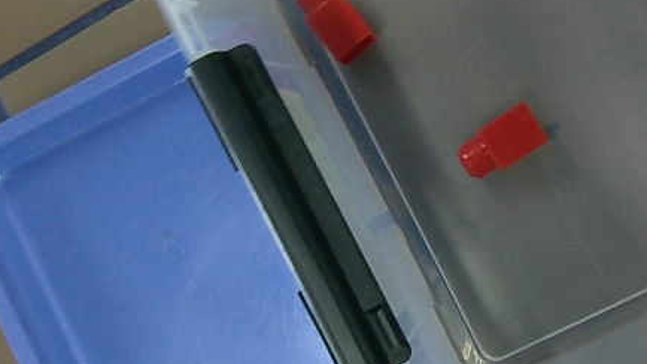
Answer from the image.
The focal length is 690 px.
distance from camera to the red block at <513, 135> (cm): 46
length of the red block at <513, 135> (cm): 6
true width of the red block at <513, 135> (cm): 3
